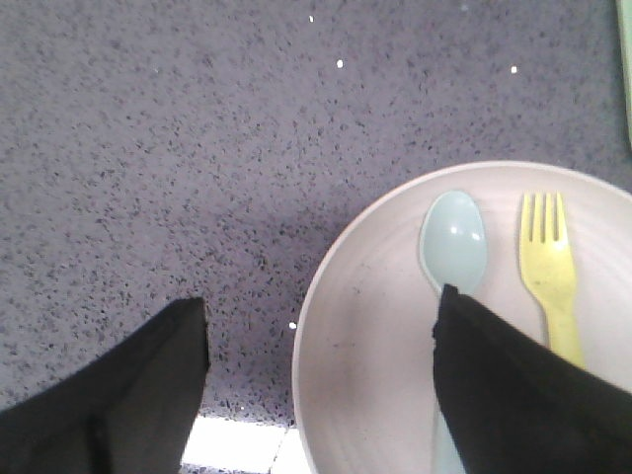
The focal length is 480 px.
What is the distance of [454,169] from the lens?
0.239 metres

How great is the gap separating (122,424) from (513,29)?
29.6 centimetres

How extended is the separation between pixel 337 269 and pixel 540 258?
0.103 m

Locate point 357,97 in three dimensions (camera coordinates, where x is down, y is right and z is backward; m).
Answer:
(-0.069, 0.024, -0.283)

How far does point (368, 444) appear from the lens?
0.735 feet

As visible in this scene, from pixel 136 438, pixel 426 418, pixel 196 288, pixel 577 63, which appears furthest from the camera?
pixel 577 63

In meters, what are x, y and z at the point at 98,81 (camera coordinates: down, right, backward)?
(-0.081, -0.133, -0.298)

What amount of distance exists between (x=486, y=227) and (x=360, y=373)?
0.099m

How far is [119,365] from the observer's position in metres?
0.082

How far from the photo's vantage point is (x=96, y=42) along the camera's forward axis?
0.306m

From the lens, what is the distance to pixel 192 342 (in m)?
0.104

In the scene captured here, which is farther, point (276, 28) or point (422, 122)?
point (276, 28)

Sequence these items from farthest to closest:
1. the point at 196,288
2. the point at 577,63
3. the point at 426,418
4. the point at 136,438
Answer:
1. the point at 577,63
2. the point at 196,288
3. the point at 426,418
4. the point at 136,438

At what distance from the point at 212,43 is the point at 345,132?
10.2cm

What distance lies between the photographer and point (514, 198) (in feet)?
0.824

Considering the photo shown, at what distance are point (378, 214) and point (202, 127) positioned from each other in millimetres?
118

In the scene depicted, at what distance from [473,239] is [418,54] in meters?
0.118

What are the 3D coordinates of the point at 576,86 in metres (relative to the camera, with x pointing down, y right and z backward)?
(-0.073, 0.146, -0.275)

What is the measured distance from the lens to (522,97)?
276 millimetres

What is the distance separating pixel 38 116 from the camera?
0.293 metres

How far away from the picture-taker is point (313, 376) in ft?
0.755

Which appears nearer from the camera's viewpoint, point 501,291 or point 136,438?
point 136,438

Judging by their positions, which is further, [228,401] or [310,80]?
[310,80]
